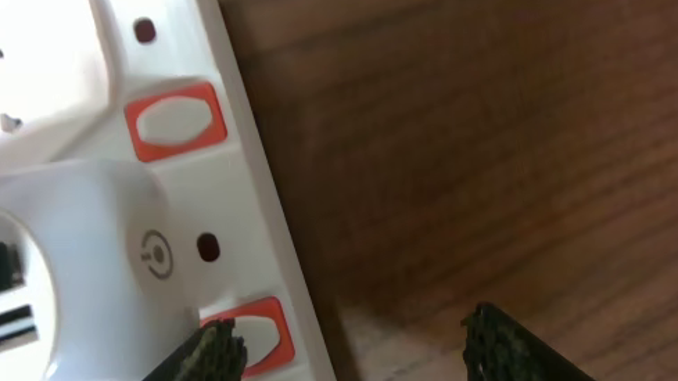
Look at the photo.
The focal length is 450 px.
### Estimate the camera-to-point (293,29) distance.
It's roughly 12.8 cm from the lens.

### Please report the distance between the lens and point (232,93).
The camera is 11.5 cm from point (232,93).

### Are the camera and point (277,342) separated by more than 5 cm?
Yes.

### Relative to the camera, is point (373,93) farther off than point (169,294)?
Yes.

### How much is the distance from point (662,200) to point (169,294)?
I get 11.6 cm.

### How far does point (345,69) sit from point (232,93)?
It comes to 3.2 cm.

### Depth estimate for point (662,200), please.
11.1 cm.

